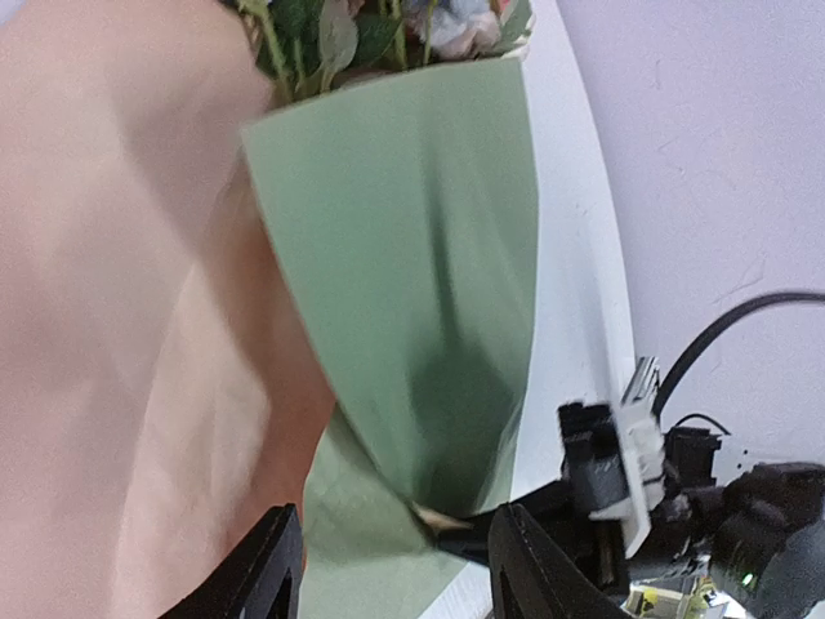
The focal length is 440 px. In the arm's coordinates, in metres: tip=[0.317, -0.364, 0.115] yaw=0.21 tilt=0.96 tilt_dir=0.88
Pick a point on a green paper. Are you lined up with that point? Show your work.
Green paper: pixel (413, 258)
Spot straight below the gripper: (207, 438)
Gap right in the picture ≈ 0.078 m
Gap up in the picture ≈ 0.080 m
Picture right, in the arm's axes = (cos(yaw), sin(yaw)) = (cos(0.21), sin(0.21)) = (0.978, 0.208)
Picture up, in the arm's axes = (-sin(yaw), cos(yaw)) = (-0.208, 0.978)
Move = gap right · picture right + gap up · picture up = 0.078 · (0.978, 0.208) + 0.080 · (-0.208, 0.978) = (0.060, 0.094) m
Goal = tip + move = (0.317, -0.364) + (0.060, 0.094) = (0.377, -0.270) m
Length of the move = √(0.060² + 0.094²) = 0.112 m
Lined up (within 0.02 m)? 0.112 ≥ 0.02, so no
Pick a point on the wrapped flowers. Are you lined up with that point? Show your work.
Wrapped flowers: pixel (388, 26)
Spot straight below the gripper: (207, 438)
Gap right in the picture ≈ 0.054 m
Gap up in the picture ≈ 0.196 m
Picture right, in the arm's axes = (cos(yaw), sin(yaw)) = (cos(0.21), sin(0.21)) = (0.978, 0.208)
Picture up, in the arm's axes = (-sin(yaw), cos(yaw)) = (-0.208, 0.978)
Move = gap right · picture right + gap up · picture up = 0.054 · (0.978, 0.208) + 0.196 · (-0.208, 0.978) = (0.012, 0.203) m
Goal = tip + move = (0.317, -0.364) + (0.012, 0.203) = (0.329, -0.161) m
Length of the move = √(0.012² + 0.203²) = 0.203 m
Lined up (within 0.02 m)? 0.203 ≥ 0.02, so no
